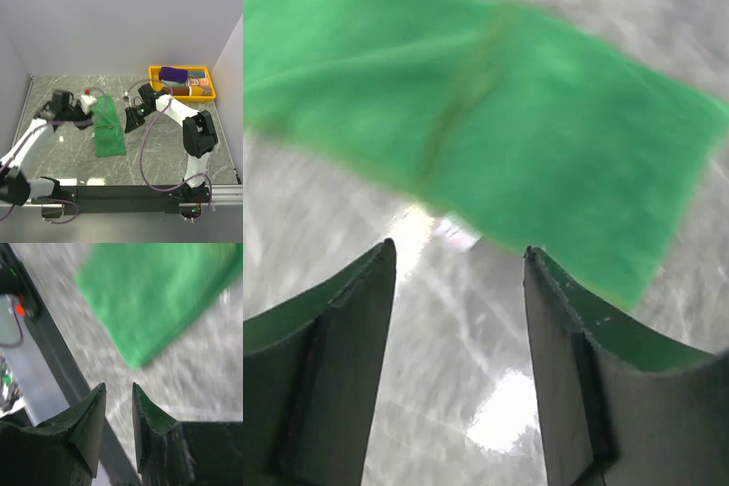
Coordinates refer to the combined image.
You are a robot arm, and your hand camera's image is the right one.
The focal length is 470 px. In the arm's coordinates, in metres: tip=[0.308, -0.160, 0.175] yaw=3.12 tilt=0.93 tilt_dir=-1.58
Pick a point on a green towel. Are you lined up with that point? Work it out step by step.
Green towel: at (431, 112)
Spot straight below the gripper: (472, 237)
Gap right in the image ~ -0.029 m
Gap up in the image ~ 0.082 m
Image right, in the arm's axes = (cos(yaw), sin(yaw)) = (cos(3.12), sin(3.12)) = (-1.000, 0.022)
Image up, in the arm's axes = (-sin(yaw), cos(yaw)) = (-0.022, -1.000)
Move = gap right * image right + gap up * image up = -0.029 * (-1.000, 0.022) + 0.082 * (-0.022, -1.000) = (0.027, -0.083) m
Target = tip + move = (0.308, -0.160) + (0.027, -0.083) = (0.335, -0.243) m
Distance to move = sqrt(0.027**2 + (-0.083)**2) = 0.087 m
Lined up (within 0.02 m)? 0.087 >= 0.02, so no
